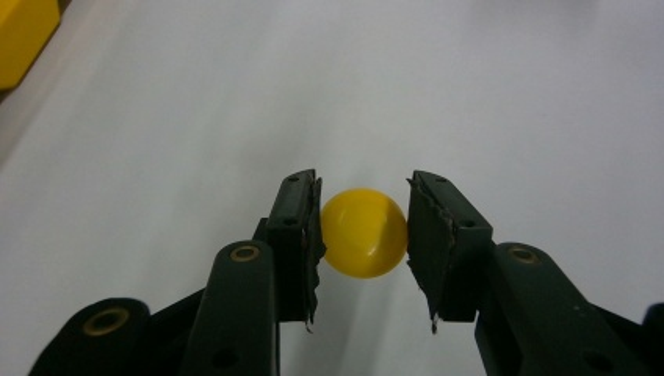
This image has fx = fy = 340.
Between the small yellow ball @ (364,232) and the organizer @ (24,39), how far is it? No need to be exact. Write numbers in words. Twenty-two centimetres.
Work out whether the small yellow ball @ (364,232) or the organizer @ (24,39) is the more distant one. The organizer.
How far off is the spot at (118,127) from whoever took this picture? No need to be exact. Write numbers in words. Eighteen centimetres.
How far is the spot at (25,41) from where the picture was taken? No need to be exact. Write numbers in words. Nineteen centimetres.
